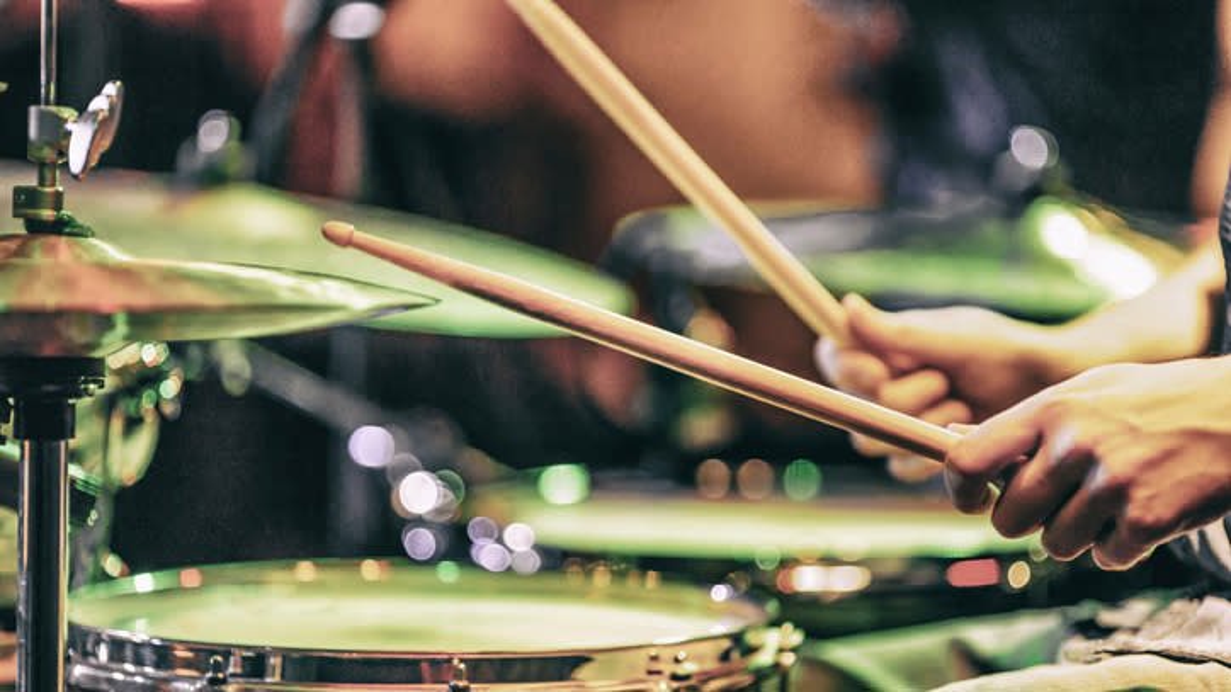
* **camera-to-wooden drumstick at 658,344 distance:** 0.96 metres
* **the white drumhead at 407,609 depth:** 1.17 metres
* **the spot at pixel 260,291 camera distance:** 0.93 metres
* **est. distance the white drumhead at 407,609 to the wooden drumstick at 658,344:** 0.28 metres
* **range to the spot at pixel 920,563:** 1.42 metres
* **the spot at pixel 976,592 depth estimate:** 1.44 metres
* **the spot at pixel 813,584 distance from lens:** 1.41 metres
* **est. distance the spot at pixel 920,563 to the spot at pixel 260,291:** 0.62 metres
